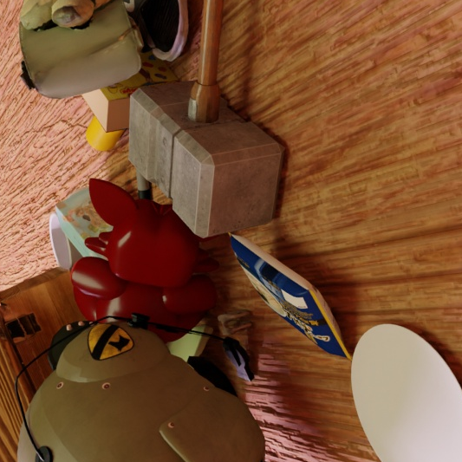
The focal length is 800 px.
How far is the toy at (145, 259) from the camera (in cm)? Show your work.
Edges: (75, 262), (216, 303)
Real size ~ 15.8 cm
Size in pixels = sqrt((216 - 75)**2 + (303 - 262)**2) = 147 px
Depth = focal length * real size / size in pixels = 800 * 15.8 / 147 = 86.0 cm
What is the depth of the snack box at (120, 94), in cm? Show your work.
Edges: (95, 117), (169, 66)
Real size ~ 10.0 cm
Size in pixels = sqrt((169 - 95)**2 + (117 - 66)**2) = 90 px
Depth = focal length * real size / size in pixels = 800 * 10.0 / 90 = 88.9 cm
